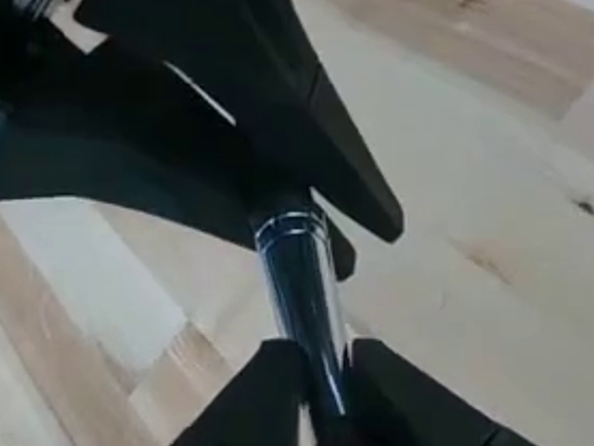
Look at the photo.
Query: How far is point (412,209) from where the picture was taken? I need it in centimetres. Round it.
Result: Approx. 25 centimetres
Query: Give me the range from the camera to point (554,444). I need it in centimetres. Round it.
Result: Approx. 20 centimetres
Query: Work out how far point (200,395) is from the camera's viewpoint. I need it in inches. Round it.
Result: Approx. 11 inches
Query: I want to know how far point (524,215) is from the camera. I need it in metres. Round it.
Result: Approx. 0.23 metres
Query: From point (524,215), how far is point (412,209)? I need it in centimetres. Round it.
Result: Approx. 4 centimetres
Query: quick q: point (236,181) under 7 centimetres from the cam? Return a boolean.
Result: False
